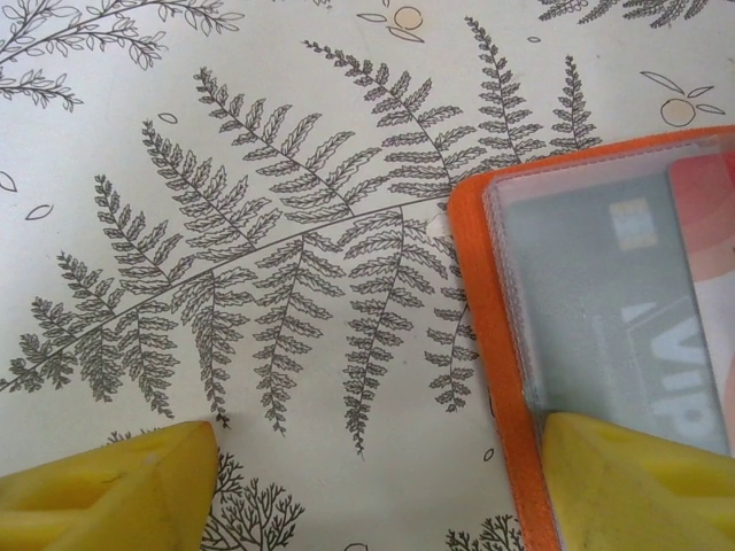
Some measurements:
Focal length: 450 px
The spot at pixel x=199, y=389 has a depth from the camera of 0.10 m.
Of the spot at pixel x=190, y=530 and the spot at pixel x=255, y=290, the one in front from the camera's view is the spot at pixel x=190, y=530.
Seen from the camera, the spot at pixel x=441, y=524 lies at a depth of 0.10 m.
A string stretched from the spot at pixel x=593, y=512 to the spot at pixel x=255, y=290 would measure 0.08 m.
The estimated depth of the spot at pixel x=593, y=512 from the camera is 0.07 m.
